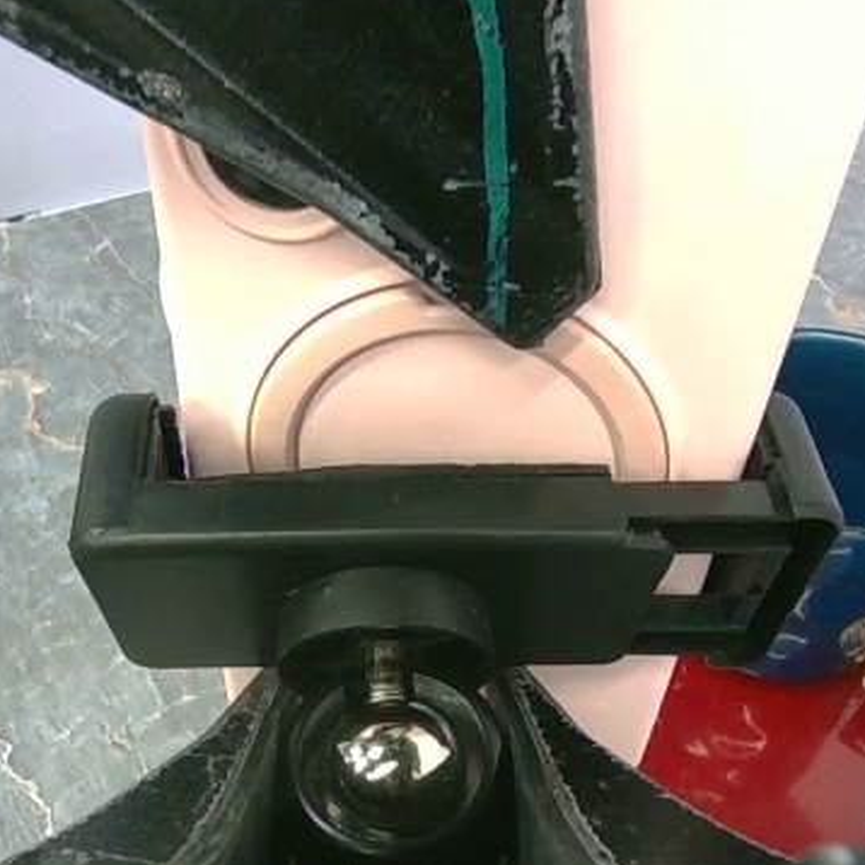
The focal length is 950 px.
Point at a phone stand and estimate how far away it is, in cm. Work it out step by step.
Position in the image: (443, 559)
Edges: (71, 532), (839, 532)
Apparent size = 839 − 71 = 768 px
Actual size ≈ 9.2 cm
Distance = focal length × actual size ÷ apparent size = 950 × 9.2 ÷ 768 = 11.4 cm
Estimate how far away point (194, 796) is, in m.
0.092
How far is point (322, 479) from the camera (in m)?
0.113
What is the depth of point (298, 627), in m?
0.112
